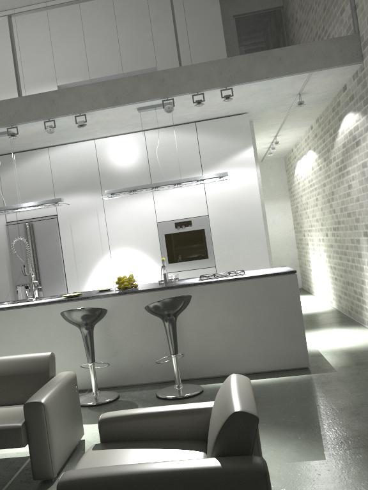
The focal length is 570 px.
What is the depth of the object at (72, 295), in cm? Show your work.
Endpoints: (63, 296), (82, 293)
True size: about 21.6 cm
Apparent size = sqrt((82 - 63)^2 + (296 - 293)^2) = 19 px
Depth = focal length * true size / apparent size = 570 * 21.6 / 19 = 648.0 cm
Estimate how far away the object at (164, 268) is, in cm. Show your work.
Endpoints: (162, 257), (165, 283)
True size: about 30.1 cm
Apparent size = sqrt((165 - 162)^2 + (283 - 257)^2) = 26 px
Depth = focal length * true size / apparent size = 570 * 30.1 / 26 = 659.9 cm
